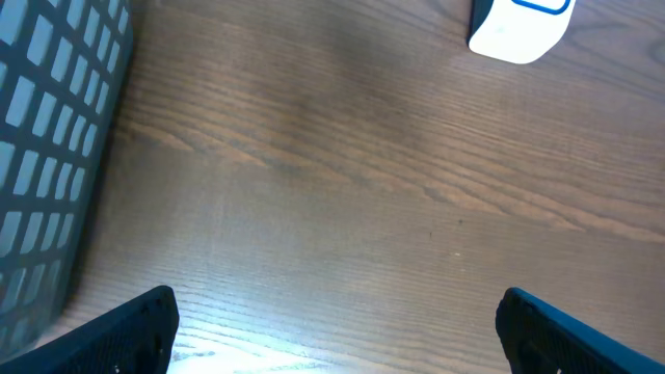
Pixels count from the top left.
the white barcode scanner @ x=517, y=26 horizontal offset from tool tip: 19.5 centimeters right.
the white barcode scanner @ x=517, y=26 ahead of fingertips along the tool axis: 32.6 centimeters.
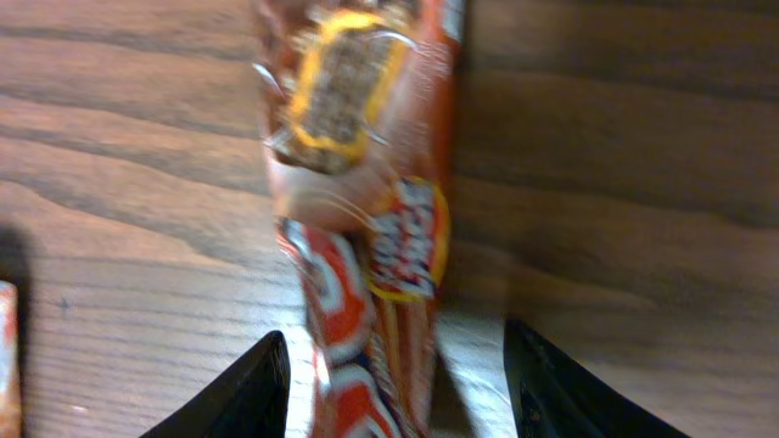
the wrapper @ x=356, y=262 horizontal offset from tool tip: 0.6 centimeters left.
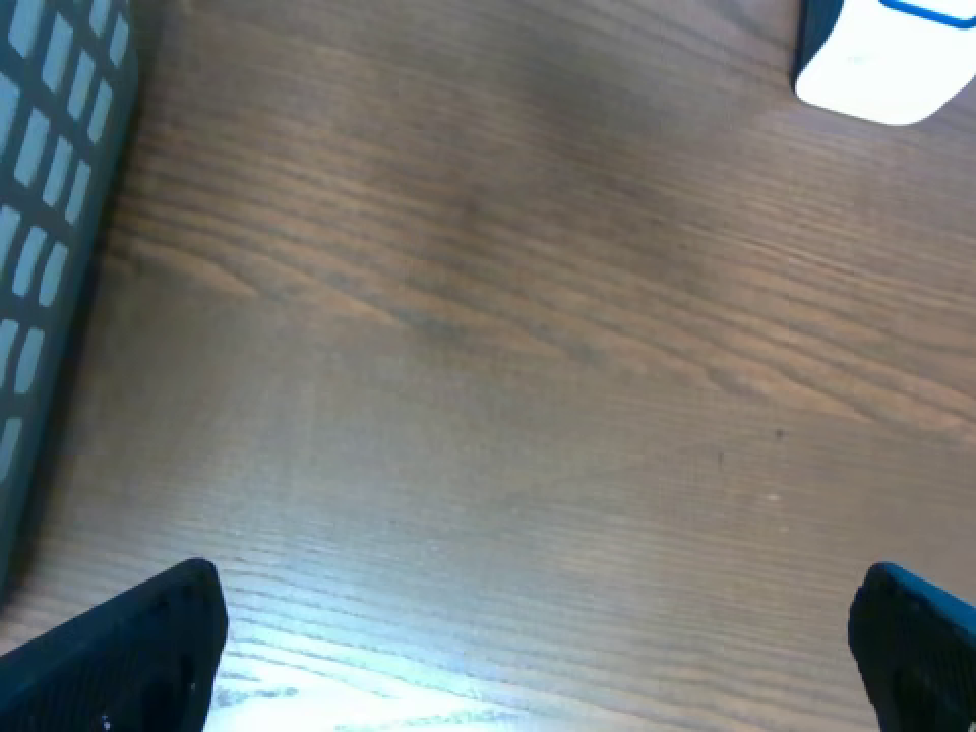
the white barcode scanner @ x=891, y=51 horizontal offset from tool tip: 19.5 centimeters right.
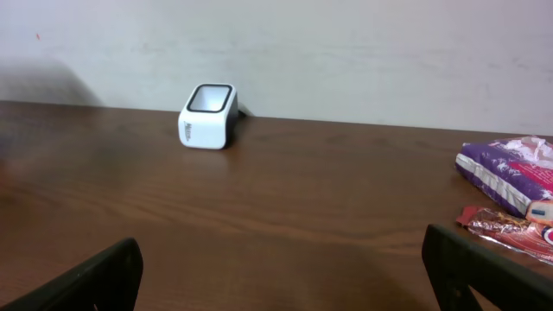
the purple snack packet @ x=505, y=165 horizontal offset from tool tip: 29.8 centimeters right.
